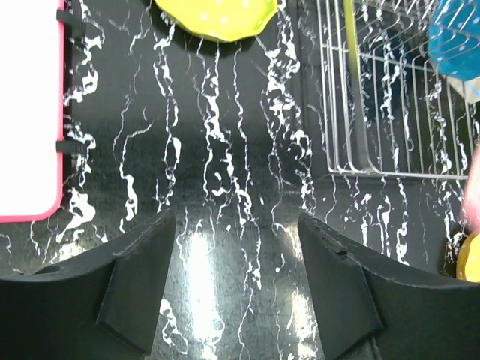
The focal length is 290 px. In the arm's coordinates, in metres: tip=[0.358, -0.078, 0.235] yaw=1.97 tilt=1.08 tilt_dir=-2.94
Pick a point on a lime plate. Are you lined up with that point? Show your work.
Lime plate: at (215, 20)
Where the gripper would land if lowered straight down: (174, 227)
Error right in the picture ~ 0.038 m
Error up in the picture ~ 0.283 m
Picture right, in the arm's axes = (cos(yaw), sin(yaw)) = (cos(1.97), sin(1.97)) = (-0.389, 0.921)
Picture up, in the arm's axes = (-sin(yaw), cos(yaw)) = (-0.921, -0.389)
Move = error right * picture right + error up * picture up = 0.038 * (-0.389, 0.921) + 0.283 * (-0.921, -0.389) = (-0.275, -0.075) m
Target = tip + move = (0.358, -0.078) + (-0.275, -0.075) = (0.083, -0.153) m
Distance to move = sqrt((-0.275)**2 + (-0.075)**2) = 0.285 m
Lined up (within 0.02 m)? 0.285 >= 0.02, so no
